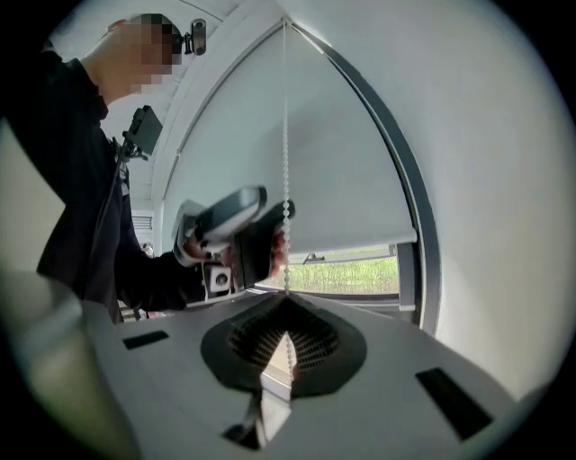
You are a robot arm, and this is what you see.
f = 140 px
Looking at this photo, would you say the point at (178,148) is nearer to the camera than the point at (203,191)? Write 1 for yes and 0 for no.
0
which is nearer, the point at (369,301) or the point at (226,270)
point at (226,270)
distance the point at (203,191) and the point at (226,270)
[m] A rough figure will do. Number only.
0.73
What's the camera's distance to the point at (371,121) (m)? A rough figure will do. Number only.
0.23
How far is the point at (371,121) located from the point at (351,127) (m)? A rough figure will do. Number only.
0.05
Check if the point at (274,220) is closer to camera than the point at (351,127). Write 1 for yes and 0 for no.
1
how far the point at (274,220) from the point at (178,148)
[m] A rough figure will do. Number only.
1.93
